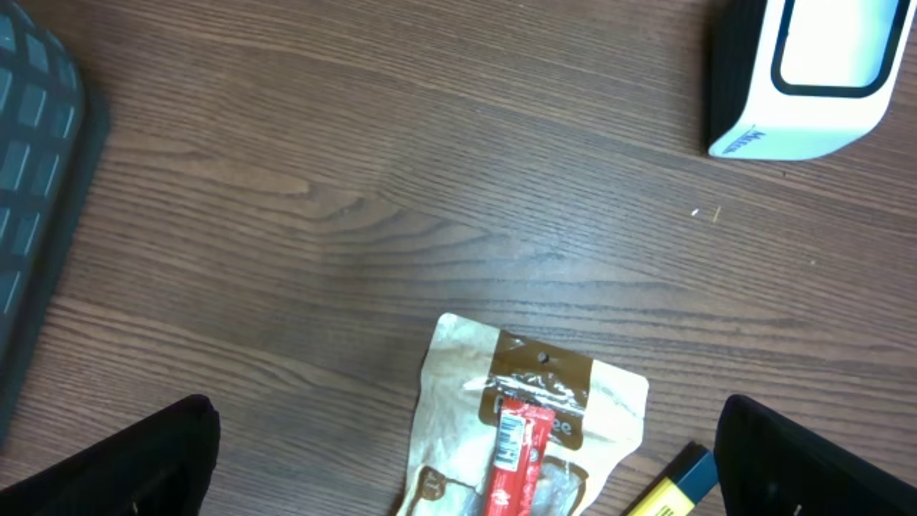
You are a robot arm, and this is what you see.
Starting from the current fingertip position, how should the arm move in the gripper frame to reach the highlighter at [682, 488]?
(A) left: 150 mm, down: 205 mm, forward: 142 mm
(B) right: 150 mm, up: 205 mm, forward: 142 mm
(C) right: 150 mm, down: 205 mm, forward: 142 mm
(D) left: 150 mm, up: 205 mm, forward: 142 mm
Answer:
(C) right: 150 mm, down: 205 mm, forward: 142 mm
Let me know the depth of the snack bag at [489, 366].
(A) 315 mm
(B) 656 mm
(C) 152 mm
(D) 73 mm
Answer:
(A) 315 mm
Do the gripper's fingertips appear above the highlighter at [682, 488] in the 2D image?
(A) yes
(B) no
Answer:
(A) yes
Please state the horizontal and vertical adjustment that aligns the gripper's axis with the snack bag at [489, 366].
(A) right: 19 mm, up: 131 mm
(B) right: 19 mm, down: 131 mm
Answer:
(B) right: 19 mm, down: 131 mm
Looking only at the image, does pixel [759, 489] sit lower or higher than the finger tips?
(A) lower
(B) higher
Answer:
(A) lower
